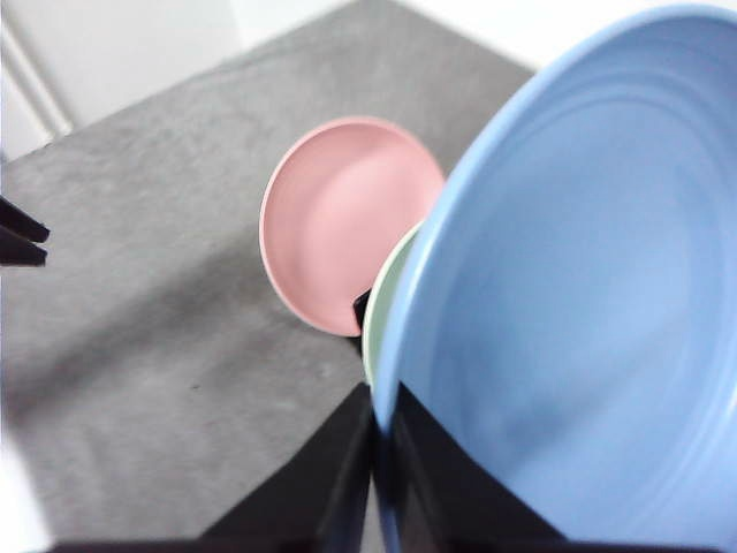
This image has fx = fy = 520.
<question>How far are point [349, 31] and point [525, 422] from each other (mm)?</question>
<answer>870mm</answer>
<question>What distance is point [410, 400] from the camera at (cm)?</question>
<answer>10.9cm</answer>
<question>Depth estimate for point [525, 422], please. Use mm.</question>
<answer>153mm</answer>
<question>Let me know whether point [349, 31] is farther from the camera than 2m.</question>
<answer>no</answer>
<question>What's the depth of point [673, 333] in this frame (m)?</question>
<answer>0.175m</answer>
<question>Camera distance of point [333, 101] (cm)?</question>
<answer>76.9cm</answer>
